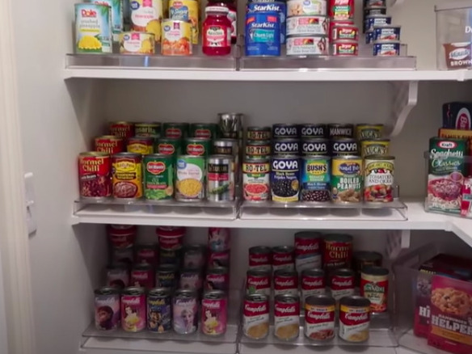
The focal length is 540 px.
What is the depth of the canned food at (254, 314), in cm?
148.1
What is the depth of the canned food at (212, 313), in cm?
148.5
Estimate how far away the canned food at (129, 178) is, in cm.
143.1
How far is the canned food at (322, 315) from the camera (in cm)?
146.3
